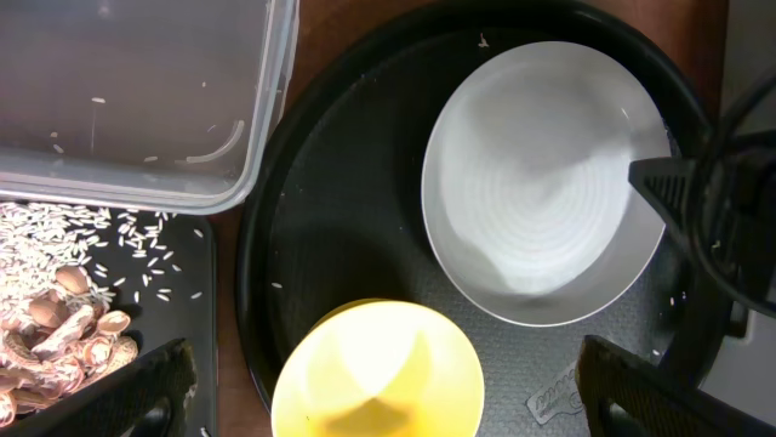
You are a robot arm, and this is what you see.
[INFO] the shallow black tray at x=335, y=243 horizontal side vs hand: Left
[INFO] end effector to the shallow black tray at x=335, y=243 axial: 14.9 centimeters
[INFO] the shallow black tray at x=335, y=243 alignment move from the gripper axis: 3.4 centimeters to the left / 5.3 centimeters down
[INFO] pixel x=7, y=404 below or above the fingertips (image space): Below
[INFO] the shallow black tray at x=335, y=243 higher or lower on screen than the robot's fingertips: Higher
